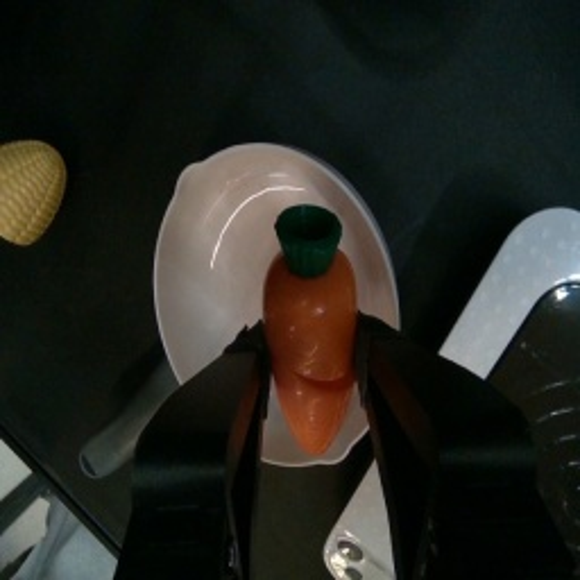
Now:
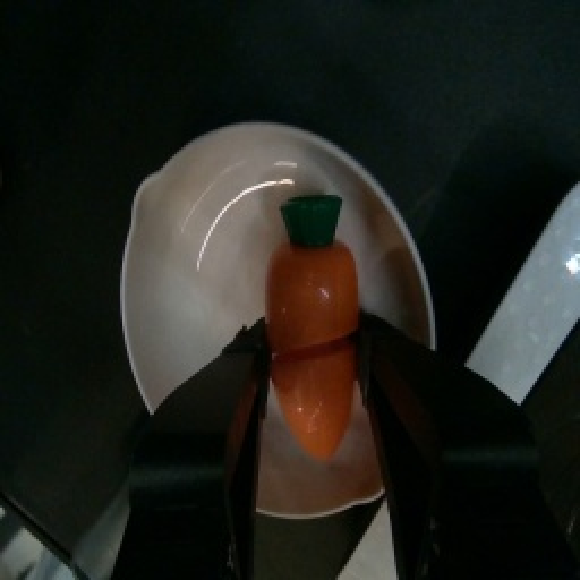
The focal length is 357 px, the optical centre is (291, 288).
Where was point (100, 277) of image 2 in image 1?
[141, 269]
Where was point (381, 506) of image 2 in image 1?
[368, 469]
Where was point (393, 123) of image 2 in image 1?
[389, 166]
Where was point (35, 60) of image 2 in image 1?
[103, 89]
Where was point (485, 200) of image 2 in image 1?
[459, 232]
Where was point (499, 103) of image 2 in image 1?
[471, 158]
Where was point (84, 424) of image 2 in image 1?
[115, 396]
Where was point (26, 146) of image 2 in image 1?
[88, 156]
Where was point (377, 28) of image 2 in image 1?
[380, 93]
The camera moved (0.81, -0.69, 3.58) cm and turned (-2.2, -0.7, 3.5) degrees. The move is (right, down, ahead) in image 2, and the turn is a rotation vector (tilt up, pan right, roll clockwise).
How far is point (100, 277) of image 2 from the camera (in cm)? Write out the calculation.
Match in image 1: (141, 269)
Lens distortion: small
With the camera's turn undone = (141, 269) rotated by (2.2, 0.7, -3.5) degrees = (144, 264)
Parallax in x = 144 - 100 = 44 px
Pixels from centre = 144 - 291 = -147 px
Depth = (focal length × move right - pixels from centre × move ahead) / parallax = (357 × 0.81 - (-147) × 3.58) / 44 = (289.17 - (-526.26)) / 44 = 815.43 / 44 = 18.5 cm
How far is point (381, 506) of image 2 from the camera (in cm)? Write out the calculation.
Match in image 1: (368, 469)
Lens distortion: small, but non-square pixels can throw off triangulation
Depth by eye ≈ 13.8 cm
